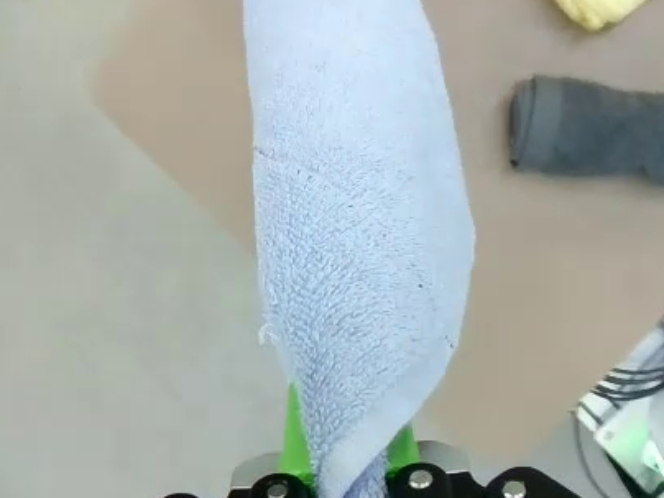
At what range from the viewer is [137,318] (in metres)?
1.637

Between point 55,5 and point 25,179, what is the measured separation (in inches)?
21.31

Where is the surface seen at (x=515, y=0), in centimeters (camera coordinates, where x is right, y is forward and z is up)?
(16.7, 48.6, 22.0)

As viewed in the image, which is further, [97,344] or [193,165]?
[97,344]

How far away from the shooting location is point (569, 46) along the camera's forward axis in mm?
483

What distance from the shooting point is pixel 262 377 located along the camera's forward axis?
157.5 cm

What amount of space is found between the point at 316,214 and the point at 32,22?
179.8 cm

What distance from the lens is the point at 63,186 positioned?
5.312 feet

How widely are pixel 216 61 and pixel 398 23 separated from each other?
1.405 feet

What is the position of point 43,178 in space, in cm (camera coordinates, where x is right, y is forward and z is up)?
(-86.1, 163.3, 21.4)

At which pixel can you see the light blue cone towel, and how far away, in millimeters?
(354, 212), 141 millimeters

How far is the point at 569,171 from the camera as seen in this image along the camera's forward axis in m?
0.451

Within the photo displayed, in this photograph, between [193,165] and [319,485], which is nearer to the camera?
[319,485]

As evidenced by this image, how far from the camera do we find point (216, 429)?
64.71 inches

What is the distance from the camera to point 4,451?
191.7 cm

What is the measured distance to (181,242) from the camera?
1557 millimetres

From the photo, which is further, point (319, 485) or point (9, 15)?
point (9, 15)

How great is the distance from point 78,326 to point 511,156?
5.145ft
